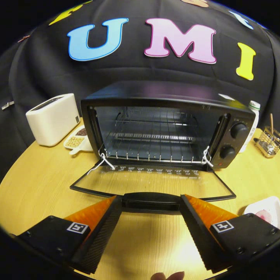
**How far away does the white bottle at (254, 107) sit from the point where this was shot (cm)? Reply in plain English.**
Seen from the camera, the white bottle at (254, 107) lies at a depth of 25.0 cm.

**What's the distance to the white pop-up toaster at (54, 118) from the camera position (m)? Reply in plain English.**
In camera coordinates, the white pop-up toaster at (54, 118) has a depth of 0.373 m.

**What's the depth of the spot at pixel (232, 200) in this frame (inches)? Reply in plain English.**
From the viewpoint of this photo, the spot at pixel (232, 200) is 8.2 in away.

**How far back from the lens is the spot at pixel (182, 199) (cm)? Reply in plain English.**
The distance between the lens and the spot at pixel (182, 199) is 12.5 cm.

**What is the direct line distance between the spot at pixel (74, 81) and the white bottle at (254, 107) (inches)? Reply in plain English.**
The actual distance between the spot at pixel (74, 81) and the white bottle at (254, 107) is close to 31.5 in.

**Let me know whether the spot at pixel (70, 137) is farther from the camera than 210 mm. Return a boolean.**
True

